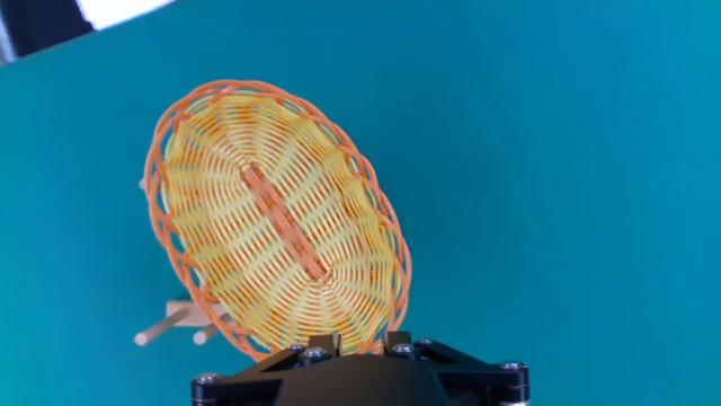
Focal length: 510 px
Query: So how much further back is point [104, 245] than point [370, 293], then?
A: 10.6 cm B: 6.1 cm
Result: A
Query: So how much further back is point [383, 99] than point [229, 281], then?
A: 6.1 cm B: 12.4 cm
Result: B
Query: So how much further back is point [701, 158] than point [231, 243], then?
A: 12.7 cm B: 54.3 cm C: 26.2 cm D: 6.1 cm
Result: A
